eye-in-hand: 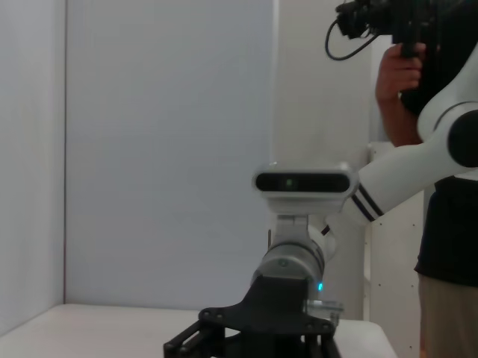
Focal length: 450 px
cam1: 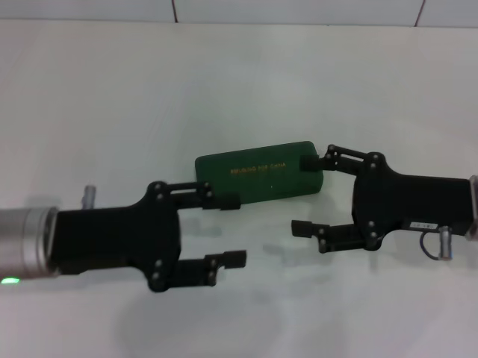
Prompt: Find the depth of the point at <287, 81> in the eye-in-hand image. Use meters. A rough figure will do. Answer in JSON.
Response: {"answer_m": 1.59}

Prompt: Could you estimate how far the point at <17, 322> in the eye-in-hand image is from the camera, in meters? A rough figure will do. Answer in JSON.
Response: {"answer_m": 0.70}

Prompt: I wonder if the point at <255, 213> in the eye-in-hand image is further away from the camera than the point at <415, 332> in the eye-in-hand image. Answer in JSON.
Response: {"answer": false}

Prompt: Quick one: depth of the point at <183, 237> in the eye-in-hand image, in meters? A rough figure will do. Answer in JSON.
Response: {"answer_m": 0.81}

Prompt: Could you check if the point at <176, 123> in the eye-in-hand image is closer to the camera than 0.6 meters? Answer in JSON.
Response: {"answer": false}

